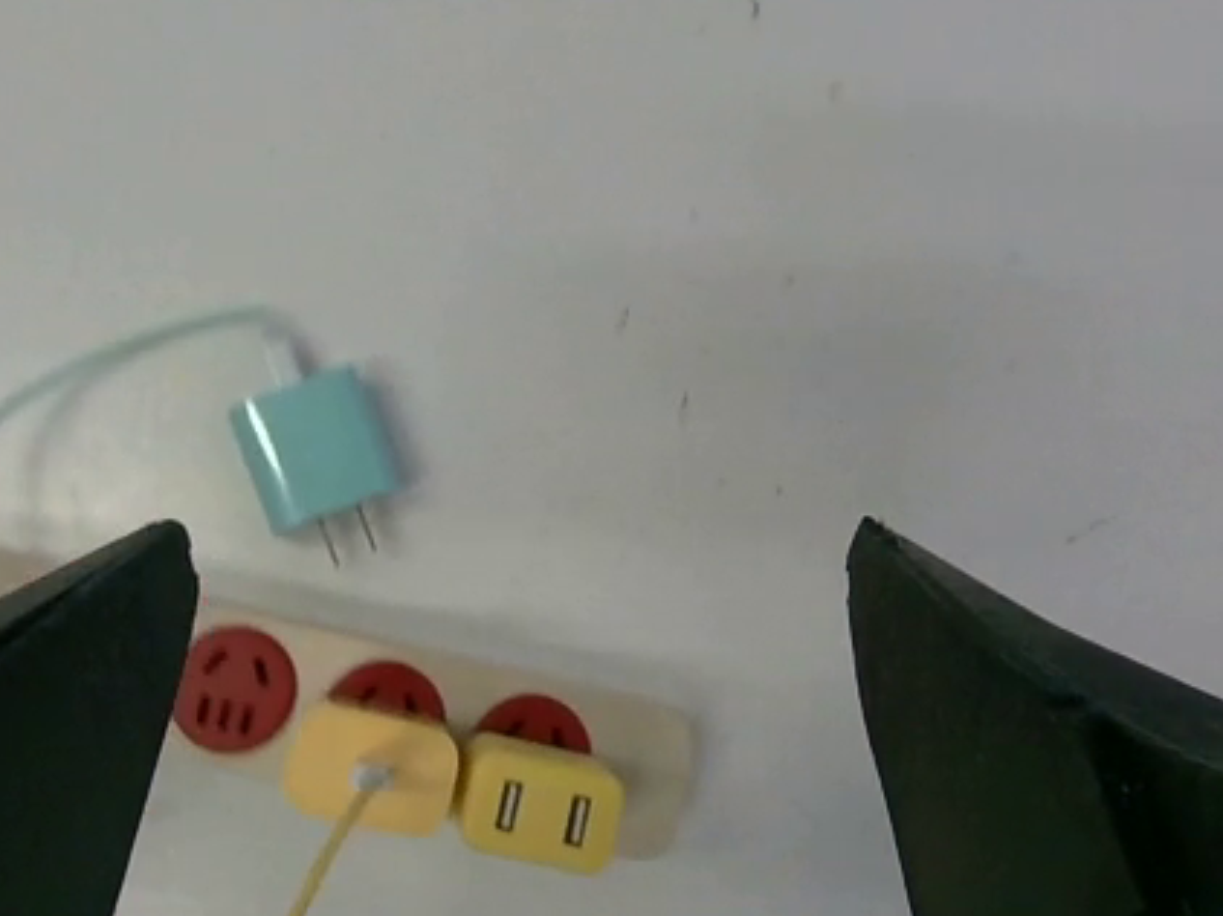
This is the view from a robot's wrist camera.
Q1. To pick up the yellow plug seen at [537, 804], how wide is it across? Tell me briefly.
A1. I'd put it at 2.8 centimetres.

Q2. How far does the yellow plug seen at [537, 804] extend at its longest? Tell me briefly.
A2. Roughly 4.2 centimetres.

